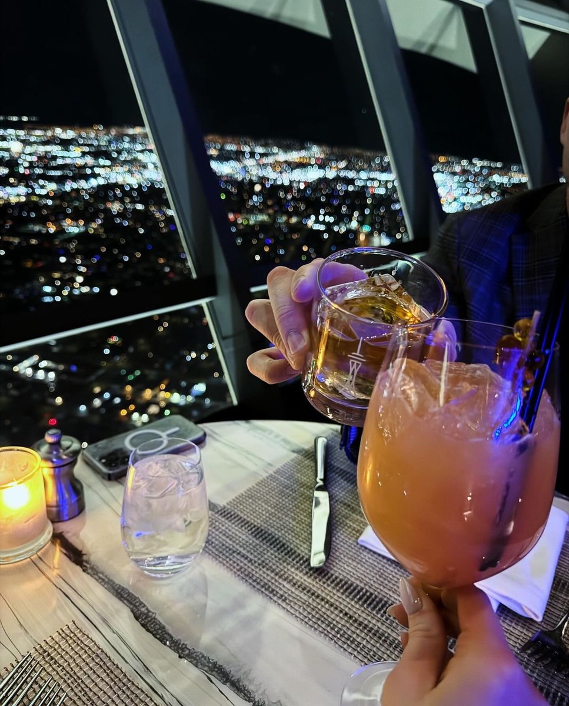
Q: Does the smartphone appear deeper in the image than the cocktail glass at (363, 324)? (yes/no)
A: Yes
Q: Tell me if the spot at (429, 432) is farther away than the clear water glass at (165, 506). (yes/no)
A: No
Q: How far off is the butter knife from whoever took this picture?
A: The camera depth at the butter knife is 26 in.
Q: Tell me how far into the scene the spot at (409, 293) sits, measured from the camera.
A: The estimated depth of the spot at (409, 293) from the camera is 22 in.
